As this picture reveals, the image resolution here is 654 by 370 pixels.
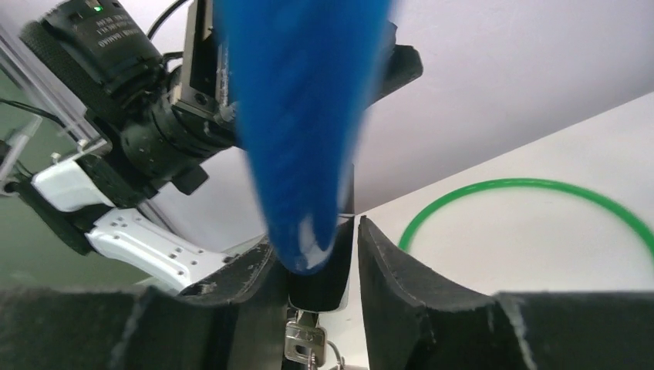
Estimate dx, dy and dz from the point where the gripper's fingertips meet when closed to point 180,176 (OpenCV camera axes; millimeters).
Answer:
(-112, -24, 104)

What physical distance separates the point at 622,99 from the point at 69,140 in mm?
1023

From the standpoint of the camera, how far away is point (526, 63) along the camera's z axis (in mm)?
588

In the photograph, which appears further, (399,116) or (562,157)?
(399,116)

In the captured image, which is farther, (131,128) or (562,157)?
(562,157)

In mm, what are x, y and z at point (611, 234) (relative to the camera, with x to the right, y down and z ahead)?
(326, 57, 381)

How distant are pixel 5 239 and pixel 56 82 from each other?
2.587 ft

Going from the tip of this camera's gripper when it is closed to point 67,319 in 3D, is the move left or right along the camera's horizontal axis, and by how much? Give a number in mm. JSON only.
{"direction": "left", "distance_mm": 24}

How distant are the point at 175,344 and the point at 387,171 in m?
0.66

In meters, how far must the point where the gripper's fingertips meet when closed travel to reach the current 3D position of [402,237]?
0.41

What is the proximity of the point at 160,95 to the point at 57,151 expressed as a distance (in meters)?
0.54

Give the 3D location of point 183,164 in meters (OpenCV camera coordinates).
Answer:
(-0.104, -0.015, 0.235)

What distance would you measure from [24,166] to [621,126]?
101.8 centimetres

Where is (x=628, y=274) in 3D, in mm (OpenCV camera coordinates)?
(307, 92, 337)

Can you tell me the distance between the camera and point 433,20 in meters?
0.55

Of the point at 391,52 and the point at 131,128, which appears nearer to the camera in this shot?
the point at 391,52

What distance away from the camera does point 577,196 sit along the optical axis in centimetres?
44.8

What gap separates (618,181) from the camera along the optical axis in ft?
1.44

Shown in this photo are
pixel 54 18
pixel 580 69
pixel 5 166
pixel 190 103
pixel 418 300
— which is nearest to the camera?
pixel 418 300

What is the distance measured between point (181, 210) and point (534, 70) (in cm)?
74.7

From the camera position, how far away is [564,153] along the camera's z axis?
531 millimetres

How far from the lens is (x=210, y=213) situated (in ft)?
2.36

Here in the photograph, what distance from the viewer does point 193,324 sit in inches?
1.77

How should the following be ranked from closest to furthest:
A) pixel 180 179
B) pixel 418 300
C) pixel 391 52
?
1. pixel 418 300
2. pixel 391 52
3. pixel 180 179

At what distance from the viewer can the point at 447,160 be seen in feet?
2.21

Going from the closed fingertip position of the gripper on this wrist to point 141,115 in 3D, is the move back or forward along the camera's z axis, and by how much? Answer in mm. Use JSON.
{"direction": "forward", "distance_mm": 74}

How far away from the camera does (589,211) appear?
419 millimetres
